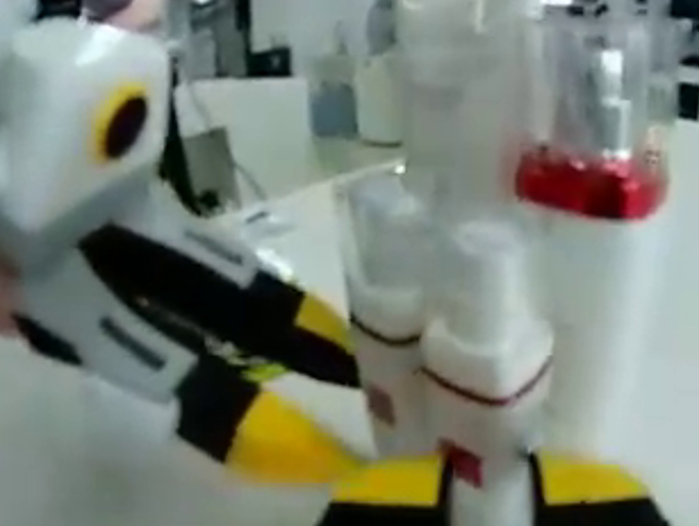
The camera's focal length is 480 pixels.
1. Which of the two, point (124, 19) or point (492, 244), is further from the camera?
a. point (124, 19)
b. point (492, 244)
a
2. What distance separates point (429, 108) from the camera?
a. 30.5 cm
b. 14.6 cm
b
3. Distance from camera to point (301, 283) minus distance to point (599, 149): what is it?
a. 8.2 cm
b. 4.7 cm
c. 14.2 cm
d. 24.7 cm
d
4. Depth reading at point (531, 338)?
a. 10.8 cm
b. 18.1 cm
a
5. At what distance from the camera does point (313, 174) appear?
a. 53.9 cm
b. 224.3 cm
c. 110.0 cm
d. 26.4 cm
b
